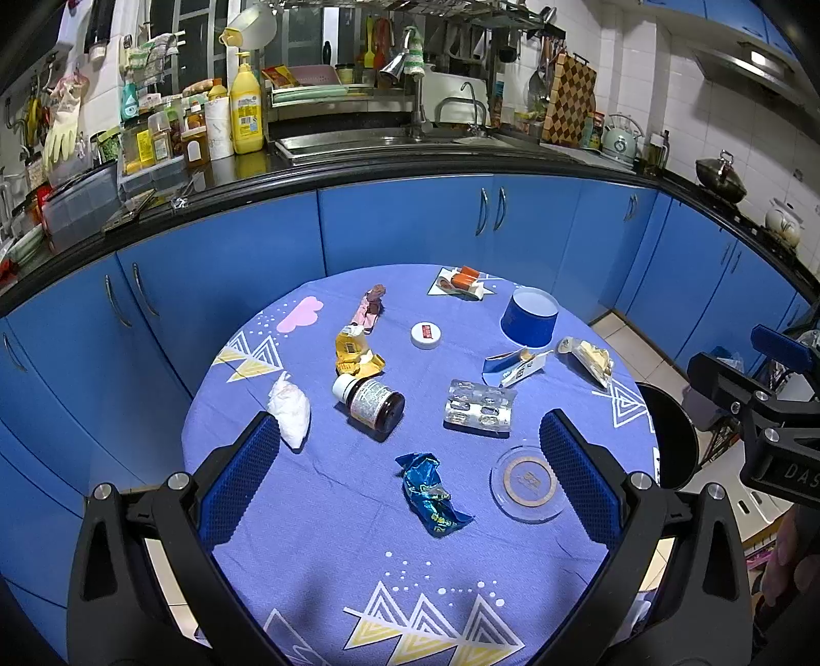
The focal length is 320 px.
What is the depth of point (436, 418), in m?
0.327
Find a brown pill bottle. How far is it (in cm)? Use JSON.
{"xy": [373, 402], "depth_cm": 28.8}
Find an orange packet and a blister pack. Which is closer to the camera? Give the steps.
Orange packet: at (462, 282), depth ≈ 47.7 cm
Blister pack: at (479, 415), depth ≈ 33.0 cm
Compare the depths: 33.0 < 47.7
Closer: blister pack
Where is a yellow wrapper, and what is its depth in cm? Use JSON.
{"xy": [354, 353], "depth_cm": 37.2}
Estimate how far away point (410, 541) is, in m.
0.226
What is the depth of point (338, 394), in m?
0.308
